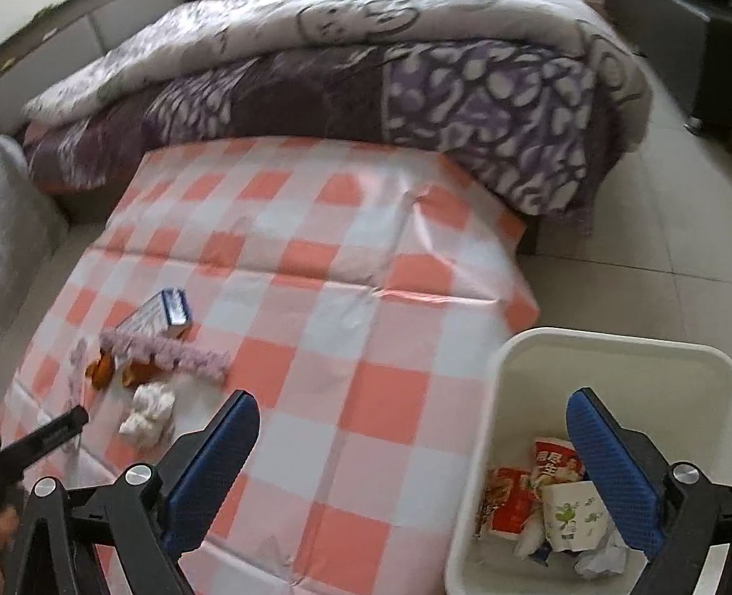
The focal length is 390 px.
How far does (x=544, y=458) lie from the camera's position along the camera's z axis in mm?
396

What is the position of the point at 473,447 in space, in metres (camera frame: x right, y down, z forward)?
(0.070, 0.101, 0.237)

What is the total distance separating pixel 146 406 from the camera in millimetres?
279

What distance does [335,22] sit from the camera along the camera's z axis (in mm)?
487

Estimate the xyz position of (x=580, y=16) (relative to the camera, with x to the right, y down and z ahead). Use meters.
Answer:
(0.289, -0.404, 0.374)

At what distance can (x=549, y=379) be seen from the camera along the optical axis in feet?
0.971

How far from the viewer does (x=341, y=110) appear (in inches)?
19.32

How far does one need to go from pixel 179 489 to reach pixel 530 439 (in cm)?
44.8

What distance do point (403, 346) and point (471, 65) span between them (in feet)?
1.180

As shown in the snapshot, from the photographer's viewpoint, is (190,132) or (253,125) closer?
(253,125)

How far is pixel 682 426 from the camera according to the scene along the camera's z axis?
0.842 ft

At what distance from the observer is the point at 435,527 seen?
0.213m

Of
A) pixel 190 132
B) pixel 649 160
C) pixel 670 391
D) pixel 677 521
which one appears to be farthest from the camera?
pixel 649 160

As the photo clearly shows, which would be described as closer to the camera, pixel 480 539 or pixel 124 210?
pixel 480 539

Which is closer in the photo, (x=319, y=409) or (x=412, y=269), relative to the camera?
(x=319, y=409)

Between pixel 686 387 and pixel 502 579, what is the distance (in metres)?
0.307

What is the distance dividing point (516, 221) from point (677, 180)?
1.936 feet

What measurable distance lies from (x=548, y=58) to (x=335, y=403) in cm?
46.6

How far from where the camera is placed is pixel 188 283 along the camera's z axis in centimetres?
39.7

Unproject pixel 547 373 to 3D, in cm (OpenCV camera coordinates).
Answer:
(14.9, 6.4, 29.1)

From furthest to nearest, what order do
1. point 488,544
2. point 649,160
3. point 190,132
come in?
point 649,160 > point 190,132 > point 488,544

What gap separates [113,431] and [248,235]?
25.8cm

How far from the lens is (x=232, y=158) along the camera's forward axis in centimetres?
53.4
